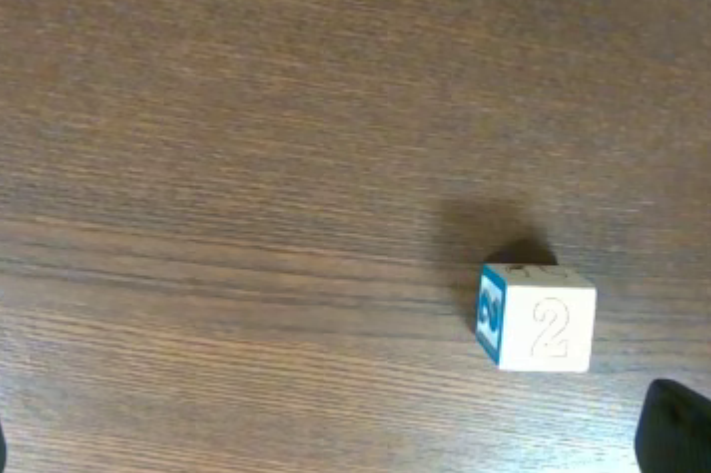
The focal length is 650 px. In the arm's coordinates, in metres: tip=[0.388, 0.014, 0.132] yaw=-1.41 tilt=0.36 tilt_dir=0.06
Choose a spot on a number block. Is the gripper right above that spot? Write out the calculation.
Number block: pixel (534, 310)
Where the gripper would land: (307, 248)
Offset right in the picture ≈ 0.073 m
Offset up in the picture ≈ -0.016 m
Picture right, in the arm's axes = (cos(yaw), sin(yaw)) = (cos(-1.41), sin(-1.41)) = (0.160, -0.987)
Picture up, in the arm's axes = (-sin(yaw), cos(yaw)) = (0.987, 0.160)
Move = offset right * picture right + offset up * picture up = 0.073 * (0.160, -0.987) + (-0.016) * (0.987, 0.160) = (-0.004, -0.075) m
Target = tip + move = (0.388, 0.014) + (-0.004, -0.075) = (0.384, -0.061) m
Distance to move = sqrt((-0.004)^2 + (-0.075)^2) = 0.075 m
Lined up (within 0.02 m)? 0.075 >= 0.02, so no
